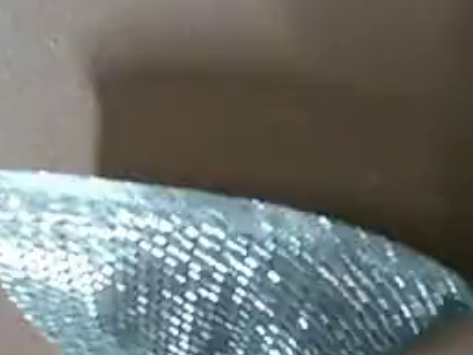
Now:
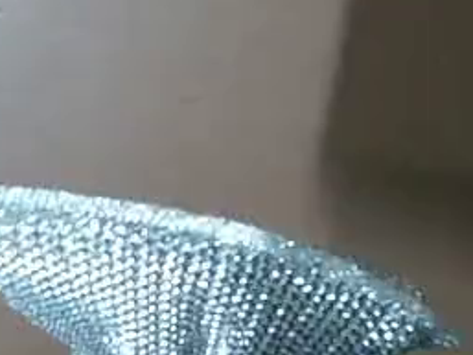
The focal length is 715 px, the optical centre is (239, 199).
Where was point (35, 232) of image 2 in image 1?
moved
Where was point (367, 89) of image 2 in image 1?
[239, 160]
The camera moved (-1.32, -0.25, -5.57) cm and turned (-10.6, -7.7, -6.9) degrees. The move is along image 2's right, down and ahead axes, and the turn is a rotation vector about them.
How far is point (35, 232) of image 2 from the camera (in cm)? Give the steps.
In image 1: it moved, so can't triangulate
Depth by eye: about 13.2 cm
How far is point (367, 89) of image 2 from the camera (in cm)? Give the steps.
In image 1: (239, 160)
Lens distortion: small
Corrected for the turn = (239, 160) rotated by (10.6, 7.7, 6.9) degrees = (350, 30)
Shift in y = 30 - 89 = -59 px
Pixels from centre = 30 - 199 = -169 px
Depth = (focal length * move down - pixels from centre * move ahead) / shift = (715 * (-0.25) - (-169) * (-5.57)) / (-59) = (-178.75 - 941.33) / (-59) = -1120.08 / (-59) = 19.0 cm
